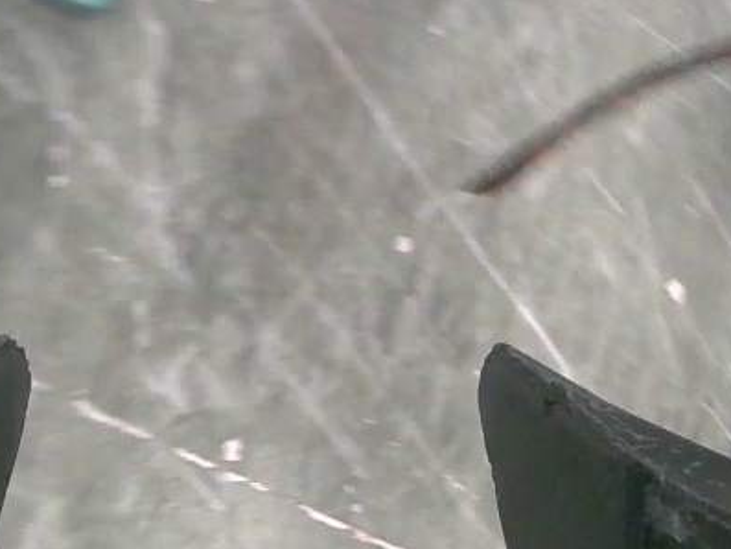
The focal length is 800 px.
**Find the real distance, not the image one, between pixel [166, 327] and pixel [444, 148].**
14.7 centimetres

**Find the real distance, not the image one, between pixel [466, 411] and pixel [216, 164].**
15.4 centimetres

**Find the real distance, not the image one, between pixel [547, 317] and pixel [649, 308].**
6.3 centimetres

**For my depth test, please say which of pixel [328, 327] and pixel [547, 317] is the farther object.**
pixel [547, 317]

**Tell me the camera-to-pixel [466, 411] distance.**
35.9 centimetres

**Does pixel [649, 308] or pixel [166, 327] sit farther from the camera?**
pixel [649, 308]

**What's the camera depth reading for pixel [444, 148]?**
35.8 centimetres

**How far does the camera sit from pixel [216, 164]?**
30.8 centimetres

